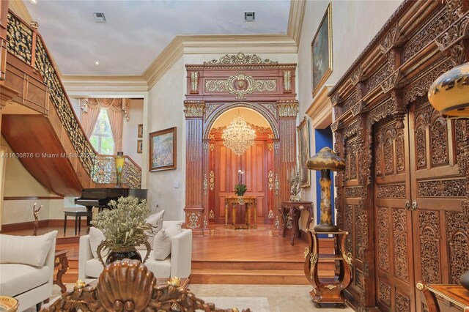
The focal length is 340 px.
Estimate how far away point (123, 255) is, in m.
2.879
